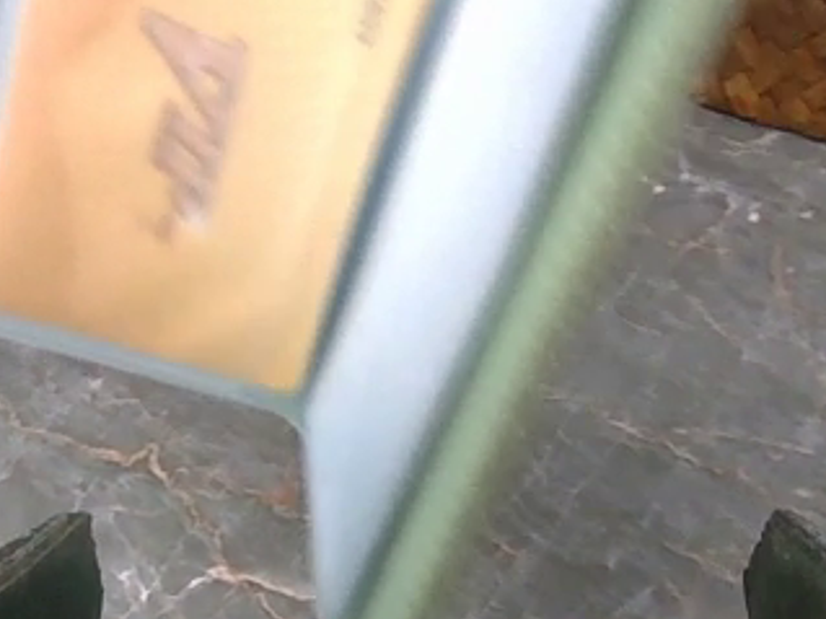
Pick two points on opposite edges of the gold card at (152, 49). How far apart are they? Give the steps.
Real span ~ 5.4 cm
Edge pixels: (21, 4), (384, 129)
Span in the image = sqrt((384 - 21)**2 + (129 - 4)**2) = 384 px
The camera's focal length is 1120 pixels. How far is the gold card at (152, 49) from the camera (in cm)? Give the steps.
Depth = focal length * real span / span in the image = 1120 * 5.4 / 384 = 15.8 cm
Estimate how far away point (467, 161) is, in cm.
14.1
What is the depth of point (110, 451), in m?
0.328
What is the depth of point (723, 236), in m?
0.339
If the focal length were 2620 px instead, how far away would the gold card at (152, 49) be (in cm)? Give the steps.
Depth = focal length * real span / span in the image = 2620 * 5.4 / 384 = 36.8 cm
